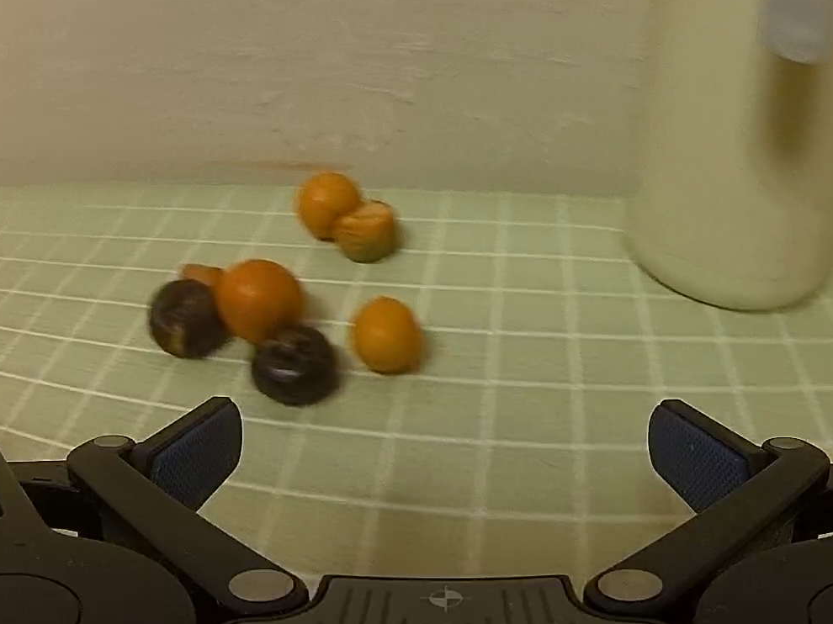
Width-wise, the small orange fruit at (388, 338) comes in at 3.0 cm.
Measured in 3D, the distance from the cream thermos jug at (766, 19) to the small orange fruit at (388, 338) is 19.6 cm.
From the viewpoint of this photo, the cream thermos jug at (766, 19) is 19.1 cm away.
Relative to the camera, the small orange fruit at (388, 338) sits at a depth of 26.4 cm.
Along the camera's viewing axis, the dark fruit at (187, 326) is 27.6 cm out.
